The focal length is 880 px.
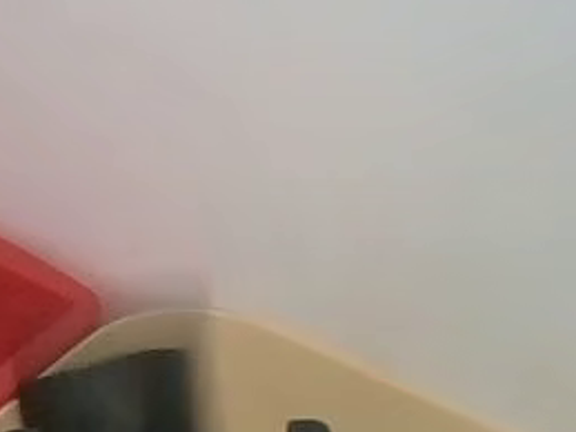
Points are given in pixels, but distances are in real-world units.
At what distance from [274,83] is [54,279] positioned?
11.4 cm

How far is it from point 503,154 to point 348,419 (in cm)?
11.0

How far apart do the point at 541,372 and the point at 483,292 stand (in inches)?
1.30

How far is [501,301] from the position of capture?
0.980ft

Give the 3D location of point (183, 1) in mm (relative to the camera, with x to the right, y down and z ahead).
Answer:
(-36, -72, 298)

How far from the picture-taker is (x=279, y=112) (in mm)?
303

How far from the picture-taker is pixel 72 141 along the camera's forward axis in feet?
1.10

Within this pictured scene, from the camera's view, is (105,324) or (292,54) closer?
(292,54)

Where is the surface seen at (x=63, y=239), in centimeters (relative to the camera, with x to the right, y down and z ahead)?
(-9.3, 1.0, 35.6)

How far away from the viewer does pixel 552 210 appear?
28.0cm

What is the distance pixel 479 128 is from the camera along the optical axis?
0.28 meters

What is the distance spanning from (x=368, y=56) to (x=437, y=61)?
21 mm

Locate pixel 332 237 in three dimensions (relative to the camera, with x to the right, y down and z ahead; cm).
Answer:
(1.5, 0.8, 31.6)

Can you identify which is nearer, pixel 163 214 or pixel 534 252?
pixel 534 252

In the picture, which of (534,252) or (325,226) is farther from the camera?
(325,226)

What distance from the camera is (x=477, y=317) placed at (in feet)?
1.00

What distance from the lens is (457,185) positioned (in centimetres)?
28.9

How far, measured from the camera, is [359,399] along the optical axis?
320mm

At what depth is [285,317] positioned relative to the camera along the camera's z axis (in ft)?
1.11

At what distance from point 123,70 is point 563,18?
14.6 centimetres

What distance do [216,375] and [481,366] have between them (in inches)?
3.72
